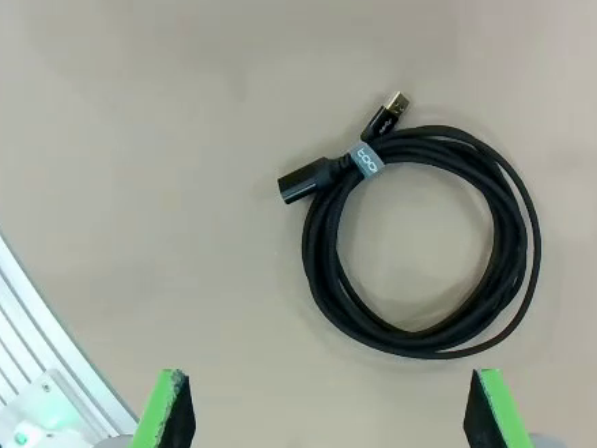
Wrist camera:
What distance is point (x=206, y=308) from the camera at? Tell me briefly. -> 11.8 inches.
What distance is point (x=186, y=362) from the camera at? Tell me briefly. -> 11.9 inches.
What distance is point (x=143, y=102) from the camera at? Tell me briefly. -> 11.4 inches.
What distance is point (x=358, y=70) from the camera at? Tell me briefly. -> 10.9 inches.
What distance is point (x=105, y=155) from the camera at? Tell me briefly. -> 11.6 inches.
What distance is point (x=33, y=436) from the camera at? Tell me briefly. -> 18.1 inches.
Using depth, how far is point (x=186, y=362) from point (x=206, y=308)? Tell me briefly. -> Straight line: 1.6 inches.
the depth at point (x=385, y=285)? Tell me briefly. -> Approximately 11.3 inches.
